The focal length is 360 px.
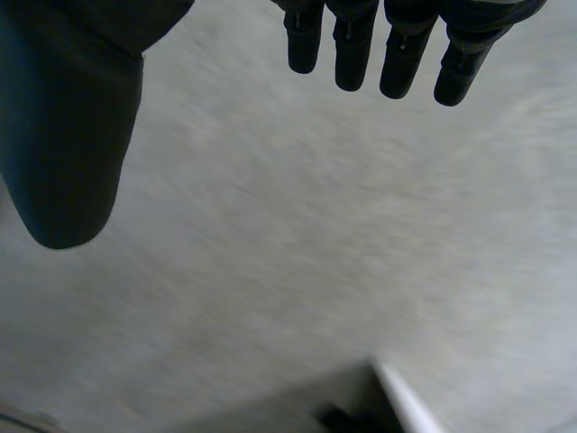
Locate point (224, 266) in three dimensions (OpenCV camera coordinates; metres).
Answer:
(-0.132, 0.116, 0.777)

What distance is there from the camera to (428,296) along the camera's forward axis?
0.94 meters

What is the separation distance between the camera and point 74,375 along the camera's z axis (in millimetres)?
853

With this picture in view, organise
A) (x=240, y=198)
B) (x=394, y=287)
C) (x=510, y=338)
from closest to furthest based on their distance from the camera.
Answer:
(x=240, y=198), (x=394, y=287), (x=510, y=338)

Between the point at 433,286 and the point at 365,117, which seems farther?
the point at 433,286

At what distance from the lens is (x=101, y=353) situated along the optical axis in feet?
2.74

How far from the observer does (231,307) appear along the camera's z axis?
0.84 metres

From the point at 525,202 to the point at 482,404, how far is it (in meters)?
0.84

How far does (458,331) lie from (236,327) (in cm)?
65.5

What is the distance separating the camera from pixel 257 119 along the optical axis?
63.7 cm

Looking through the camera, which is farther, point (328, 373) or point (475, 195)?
point (328, 373)

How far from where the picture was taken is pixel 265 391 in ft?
3.31

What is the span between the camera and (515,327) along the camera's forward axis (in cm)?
108.1

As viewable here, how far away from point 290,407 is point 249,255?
1.908ft

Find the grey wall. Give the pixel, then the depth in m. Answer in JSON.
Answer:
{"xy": [297, 226], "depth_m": 0.761}

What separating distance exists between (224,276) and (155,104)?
387 mm

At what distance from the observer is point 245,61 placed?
1.931 feet

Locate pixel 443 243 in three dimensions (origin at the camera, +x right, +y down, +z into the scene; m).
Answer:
(0.383, 0.072, 0.859)
